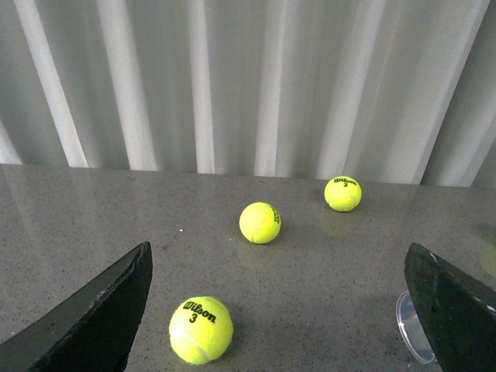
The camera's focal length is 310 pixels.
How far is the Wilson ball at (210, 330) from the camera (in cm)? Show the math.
Actual size ≈ 6.9 cm
Edge pixels: (168, 330), (233, 330)
Size in pixels = 233 - 168 = 65 px
Depth = focal length × actual size / size in pixels = 310 × 6.9 / 65 = 32.9 cm
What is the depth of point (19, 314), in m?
0.376
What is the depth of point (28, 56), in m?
0.595
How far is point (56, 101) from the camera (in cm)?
62.0
